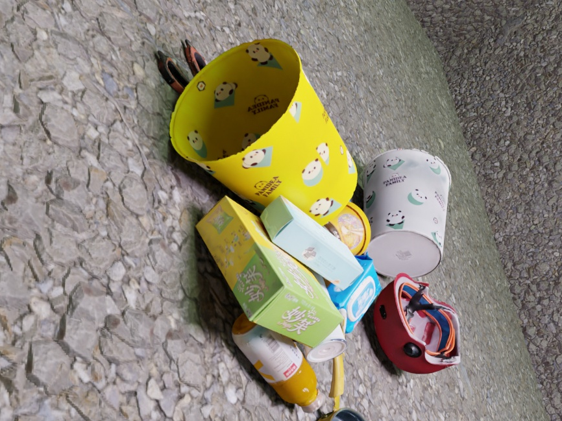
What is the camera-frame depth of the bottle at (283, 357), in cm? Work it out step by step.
Edge pixels: (241, 313), (319, 408)
True size across the view: about 18.4 cm
Size in the image = sqrt((319 - 241)^2 + (408 - 313)^2) = 123 px
Focal length: about 600 px
Distance = focal length * true size / size in the image = 600 * 18.4 / 123 = 89.8 cm
